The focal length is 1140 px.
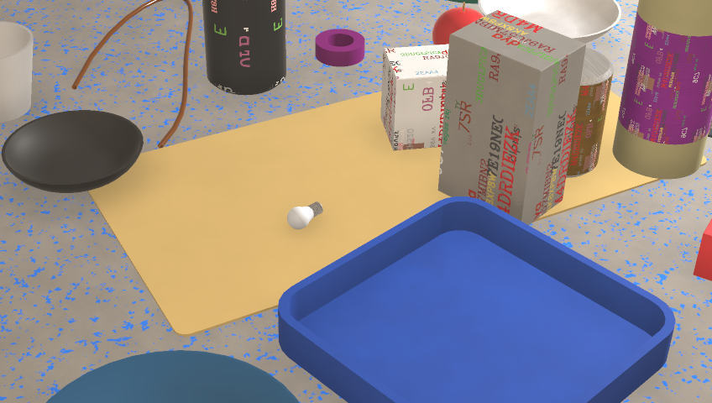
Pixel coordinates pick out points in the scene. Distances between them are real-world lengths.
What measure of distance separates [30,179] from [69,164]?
0.073 metres

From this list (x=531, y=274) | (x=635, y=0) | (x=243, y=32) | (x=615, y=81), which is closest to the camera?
(x=531, y=274)

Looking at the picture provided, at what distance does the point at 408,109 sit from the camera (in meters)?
1.122

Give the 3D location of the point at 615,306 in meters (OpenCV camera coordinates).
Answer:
(0.214, 0.086, 0.941)

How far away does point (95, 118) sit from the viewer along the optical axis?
1140 millimetres

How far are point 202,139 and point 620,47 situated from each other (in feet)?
1.695

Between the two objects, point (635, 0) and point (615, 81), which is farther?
point (635, 0)

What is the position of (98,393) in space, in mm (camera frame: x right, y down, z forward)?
(-190, 142, 845)

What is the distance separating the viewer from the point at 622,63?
1.313 meters

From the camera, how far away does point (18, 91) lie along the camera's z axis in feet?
3.831

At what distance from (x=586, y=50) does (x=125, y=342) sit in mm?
514

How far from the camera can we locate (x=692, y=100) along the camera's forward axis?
1.065 metres

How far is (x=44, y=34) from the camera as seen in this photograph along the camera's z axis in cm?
134.2

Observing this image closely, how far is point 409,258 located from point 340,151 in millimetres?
186

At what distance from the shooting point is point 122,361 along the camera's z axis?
0.863 meters

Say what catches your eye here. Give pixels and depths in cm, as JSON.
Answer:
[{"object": "bowl", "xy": [562, 15], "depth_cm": 139.7}, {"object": "tray", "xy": [473, 316], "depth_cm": 93.8}, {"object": "bulb", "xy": [303, 215], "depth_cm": 102.5}]

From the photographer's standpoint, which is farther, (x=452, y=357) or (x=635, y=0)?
(x=635, y=0)

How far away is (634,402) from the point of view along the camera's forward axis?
2.852 ft
